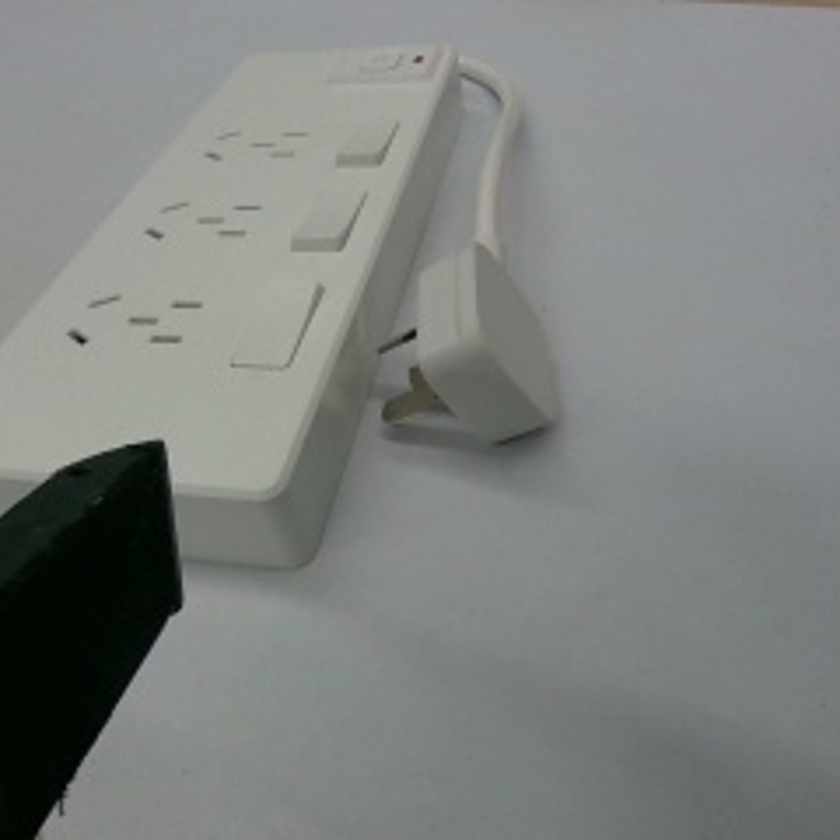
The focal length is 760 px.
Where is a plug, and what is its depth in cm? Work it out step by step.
Position in the image: (481, 376)
Endpoints: (470, 246), (470, 428)
Span in the image = 428 − 246 = 182 px
Real span ≈ 4.0 cm
Distance from the camera = focal length × real span / span in the image = 760 × 4.0 / 182 = 16.7 cm
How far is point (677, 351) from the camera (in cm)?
19.2
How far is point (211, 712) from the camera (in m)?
0.14
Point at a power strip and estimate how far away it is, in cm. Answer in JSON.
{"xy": [208, 323], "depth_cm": 17.9}
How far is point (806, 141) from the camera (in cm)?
25.6
